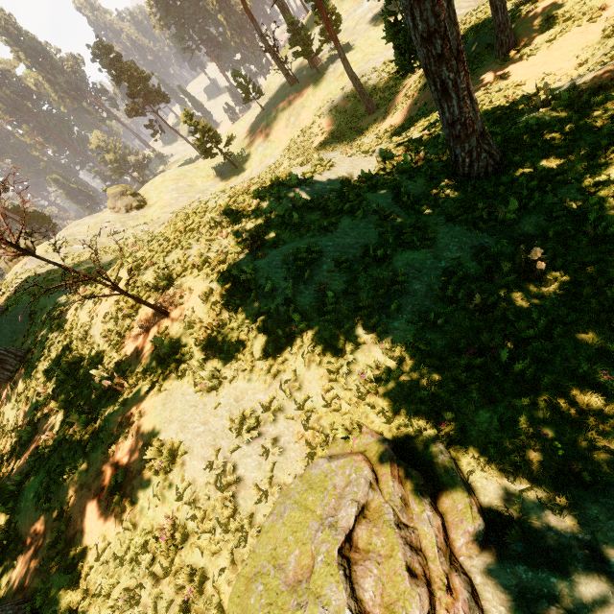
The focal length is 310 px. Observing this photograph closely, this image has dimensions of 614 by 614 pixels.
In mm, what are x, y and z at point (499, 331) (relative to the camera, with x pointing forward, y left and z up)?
(6211, -3892, -495)

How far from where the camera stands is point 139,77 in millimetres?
56500

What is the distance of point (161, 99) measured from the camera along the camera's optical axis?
61.6 meters

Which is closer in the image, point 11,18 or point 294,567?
point 294,567

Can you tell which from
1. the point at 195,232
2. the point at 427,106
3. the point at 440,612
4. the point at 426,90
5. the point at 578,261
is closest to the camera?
the point at 440,612

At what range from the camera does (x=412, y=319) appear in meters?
6.97

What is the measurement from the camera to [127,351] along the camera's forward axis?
33.6 feet

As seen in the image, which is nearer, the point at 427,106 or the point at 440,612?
the point at 440,612

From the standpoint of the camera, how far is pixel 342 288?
26.2 ft

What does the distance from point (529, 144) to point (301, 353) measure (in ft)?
29.3

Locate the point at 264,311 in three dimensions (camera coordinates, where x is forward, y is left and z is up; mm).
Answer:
(8125, 1130, -114)

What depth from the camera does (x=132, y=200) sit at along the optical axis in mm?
38188

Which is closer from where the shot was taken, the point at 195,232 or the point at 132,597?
the point at 132,597

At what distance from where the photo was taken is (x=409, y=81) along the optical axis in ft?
84.4

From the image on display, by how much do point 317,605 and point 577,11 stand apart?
21855 millimetres

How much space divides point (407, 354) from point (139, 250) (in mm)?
13626

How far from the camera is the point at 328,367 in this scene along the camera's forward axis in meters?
6.84

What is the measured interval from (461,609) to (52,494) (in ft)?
32.0

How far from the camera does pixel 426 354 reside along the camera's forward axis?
6.36 meters

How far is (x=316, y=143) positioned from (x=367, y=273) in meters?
29.2

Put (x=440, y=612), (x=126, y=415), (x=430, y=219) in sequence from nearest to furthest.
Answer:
(x=440, y=612)
(x=126, y=415)
(x=430, y=219)

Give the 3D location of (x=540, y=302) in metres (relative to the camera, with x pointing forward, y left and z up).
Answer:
(6.30, -4.79, 0.09)

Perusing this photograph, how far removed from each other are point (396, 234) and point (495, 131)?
5233 millimetres
